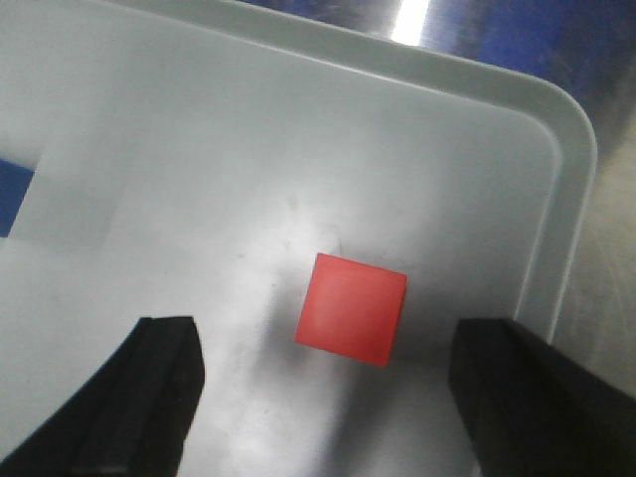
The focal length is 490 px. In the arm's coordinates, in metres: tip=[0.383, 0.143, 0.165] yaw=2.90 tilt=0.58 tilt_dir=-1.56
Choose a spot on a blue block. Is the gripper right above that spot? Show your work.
Blue block: pixel (14, 176)
Spot straight below the gripper: (341, 336)
Gap right in the picture ≈ -0.169 m
Gap up in the picture ≈ 0.074 m
Picture right, in the arm's axes = (cos(yaw), sin(yaw)) = (cos(2.90), sin(2.90)) = (-0.971, 0.239)
Picture up, in the arm's axes = (-sin(yaw), cos(yaw)) = (-0.239, -0.971)
Move = gap right * picture right + gap up * picture up = -0.169 * (-0.971, 0.239) + 0.074 * (-0.239, -0.971) = (0.146, -0.112) m
New position = tip + move = (0.383, 0.143) + (0.146, -0.112) = (0.529, 0.031) m
Distance to move = sqrt(0.146^2 + (-0.112)^2) = 0.184 m
Lined up (within 0.02 m)? 0.184 >= 0.02, so no
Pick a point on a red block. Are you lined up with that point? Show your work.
Red block: pixel (350, 317)
Spot straight below the gripper: (341, 336)
Gap right in the picture ≈ 0.003 m
Gap up in the picture ≈ 0.007 m
Picture right, in the arm's axes = (cos(yaw), sin(yaw)) = (cos(2.90), sin(2.90)) = (-0.971, 0.239)
Picture up, in the arm's axes = (-sin(yaw), cos(yaw)) = (-0.239, -0.971)
Move = gap right * picture right + gap up * picture up = 0.003 * (-0.971, 0.239) + 0.007 * (-0.239, -0.971) = (-0.005, -0.006) m
New position = tip + move = (0.383, 0.143) + (-0.005, -0.006) = (0.378, 0.137) m
Distance to move = sqrt((-0.005)^2 + (-0.006)^2) = 0.008 m
Lined up (within 0.02 m)? 0.008 < 0.02, so yes
